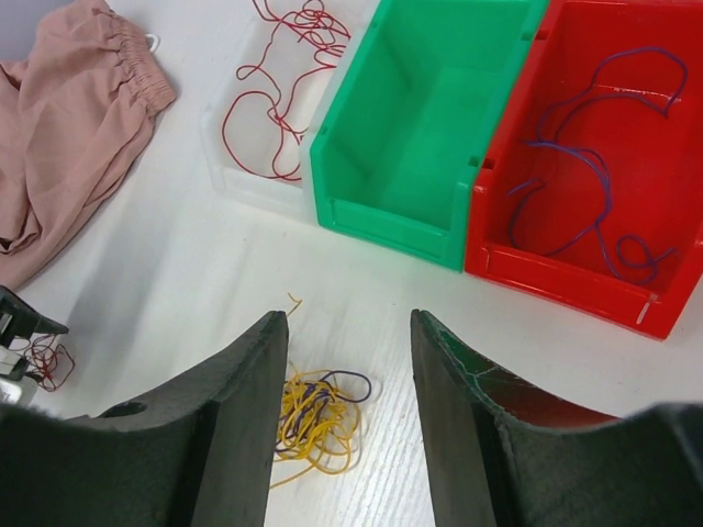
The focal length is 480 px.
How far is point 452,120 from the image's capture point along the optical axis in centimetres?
38.6

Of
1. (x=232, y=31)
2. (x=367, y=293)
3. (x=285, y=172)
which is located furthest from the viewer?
(x=232, y=31)

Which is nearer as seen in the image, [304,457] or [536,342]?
[536,342]

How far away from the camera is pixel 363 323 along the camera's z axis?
36.5 centimetres

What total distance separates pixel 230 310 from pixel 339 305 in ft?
0.35

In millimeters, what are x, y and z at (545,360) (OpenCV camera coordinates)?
(125, 63, 305)

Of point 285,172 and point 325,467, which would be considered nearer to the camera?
point 325,467

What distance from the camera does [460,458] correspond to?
8.2 cm

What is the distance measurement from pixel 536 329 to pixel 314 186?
184 millimetres

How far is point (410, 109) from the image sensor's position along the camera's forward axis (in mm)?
402

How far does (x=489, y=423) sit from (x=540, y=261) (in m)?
0.23

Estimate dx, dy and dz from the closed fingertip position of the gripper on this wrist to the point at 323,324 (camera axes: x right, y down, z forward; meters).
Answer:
(-0.021, 0.031, 0.229)

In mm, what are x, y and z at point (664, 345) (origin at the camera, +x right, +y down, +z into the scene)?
(186, 49, 280)

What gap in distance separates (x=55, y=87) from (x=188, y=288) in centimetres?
30.3

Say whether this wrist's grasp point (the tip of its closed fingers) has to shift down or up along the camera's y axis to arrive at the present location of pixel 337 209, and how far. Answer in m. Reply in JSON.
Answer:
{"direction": "up", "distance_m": 0.058}

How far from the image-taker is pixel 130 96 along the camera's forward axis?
1.731 feet

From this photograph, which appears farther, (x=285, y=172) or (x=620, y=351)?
(x=285, y=172)

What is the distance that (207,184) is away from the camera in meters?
0.48

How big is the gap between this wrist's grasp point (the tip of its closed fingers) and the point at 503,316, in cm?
20.5

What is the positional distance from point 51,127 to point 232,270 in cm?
29.6

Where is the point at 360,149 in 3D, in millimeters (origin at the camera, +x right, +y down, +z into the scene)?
(7, -88, 367)

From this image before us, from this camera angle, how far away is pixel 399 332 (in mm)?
351

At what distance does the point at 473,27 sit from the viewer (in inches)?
13.19

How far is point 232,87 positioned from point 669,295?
13.75 inches

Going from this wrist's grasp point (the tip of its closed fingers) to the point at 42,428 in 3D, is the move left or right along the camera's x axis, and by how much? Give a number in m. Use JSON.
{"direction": "left", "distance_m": 0.024}

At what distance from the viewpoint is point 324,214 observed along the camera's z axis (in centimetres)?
36.0

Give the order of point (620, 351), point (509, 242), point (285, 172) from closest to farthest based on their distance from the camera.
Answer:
1. point (620, 351)
2. point (509, 242)
3. point (285, 172)
